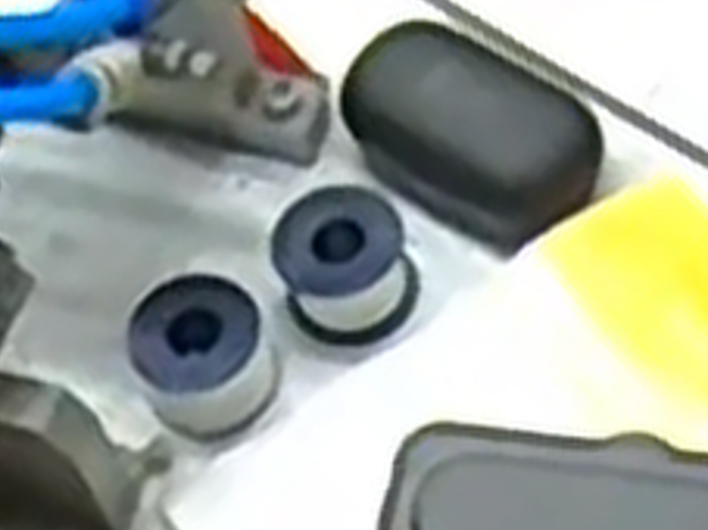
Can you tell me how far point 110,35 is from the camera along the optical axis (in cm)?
50.3

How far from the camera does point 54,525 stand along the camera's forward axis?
55.0cm

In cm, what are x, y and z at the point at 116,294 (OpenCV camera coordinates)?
(-5.5, 0.7, 59.3)

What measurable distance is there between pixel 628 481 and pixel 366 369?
76 mm

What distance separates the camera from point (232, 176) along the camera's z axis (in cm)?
59.7

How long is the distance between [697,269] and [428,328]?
0.204 feet

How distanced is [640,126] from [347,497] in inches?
4.58

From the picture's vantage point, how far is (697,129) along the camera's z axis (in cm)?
58.2

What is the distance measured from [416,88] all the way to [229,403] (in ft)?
0.28

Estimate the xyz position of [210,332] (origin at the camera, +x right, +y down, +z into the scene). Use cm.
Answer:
(-3.2, 1.5, 55.6)

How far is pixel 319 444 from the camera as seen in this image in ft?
1.80

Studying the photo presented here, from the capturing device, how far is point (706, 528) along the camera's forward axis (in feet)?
1.62

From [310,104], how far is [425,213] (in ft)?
0.13

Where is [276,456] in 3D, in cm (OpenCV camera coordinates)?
(-1.7, 4.3, 55.2)

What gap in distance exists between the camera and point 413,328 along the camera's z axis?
1.836ft

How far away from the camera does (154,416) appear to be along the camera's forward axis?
57.2 centimetres

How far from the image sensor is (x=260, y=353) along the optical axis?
0.57 meters
